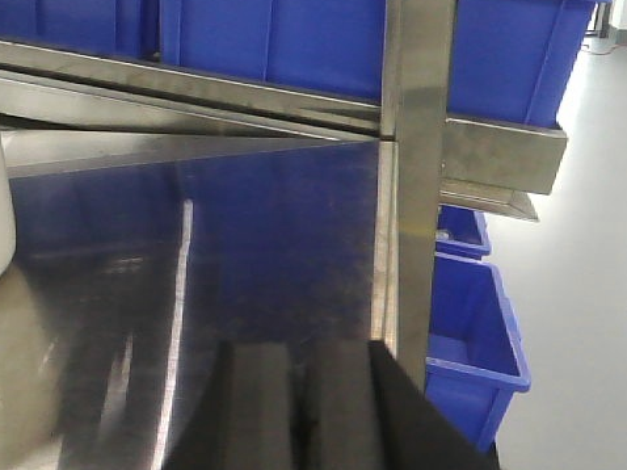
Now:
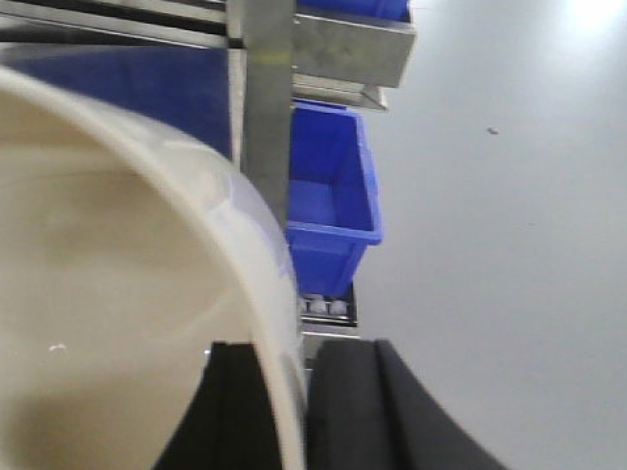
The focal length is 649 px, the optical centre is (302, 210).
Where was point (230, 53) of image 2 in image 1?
[382, 144]
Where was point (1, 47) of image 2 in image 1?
[178, 140]
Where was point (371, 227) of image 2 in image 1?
[516, 372]
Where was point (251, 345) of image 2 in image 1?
on the gripper
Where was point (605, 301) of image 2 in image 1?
out of view
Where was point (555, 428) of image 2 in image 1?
out of view
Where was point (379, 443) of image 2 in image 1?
on the gripper
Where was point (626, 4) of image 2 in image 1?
out of view
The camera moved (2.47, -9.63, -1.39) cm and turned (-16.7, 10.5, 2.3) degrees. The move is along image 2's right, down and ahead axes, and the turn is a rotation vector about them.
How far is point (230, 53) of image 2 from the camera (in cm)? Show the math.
Same point in image 1: (382, 144)
Lens distortion: small
With the camera's turn undone = (382, 144) rotated by (16.7, -10.5, -2.3) degrees = (256, -59)
Shift in y = -59 - 53 = -112 px
Pixels from centre = -59 - 210 = -269 px
Depth = (focal length * move down - pixels from centre * move ahead) / shift = (649 * (-9.63) - (-269) * (-1.39)) / (-112) = (-6249.87 - 373.91) / (-112) = -6623.78 / (-112) = 59.1 cm
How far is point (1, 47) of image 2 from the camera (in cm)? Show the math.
Same point in image 1: (178, 140)
Lens distortion: small
With the camera's turn undone = (178, 140) rotated by (16.7, -10.5, -2.3) degrees = (25, -66)
Shift in y = -66 - 47 = -113 px
Pixels from centre = -66 - 210 = -276 px
Depth = (focal length * move down - pixels from centre * move ahead) / shift = (649 * (-9.63) - (-276) * (-1.39)) / (-113) = (-6249.87 - 383.64) / (-113) = -6633.51 / (-113) = 58.7 cm
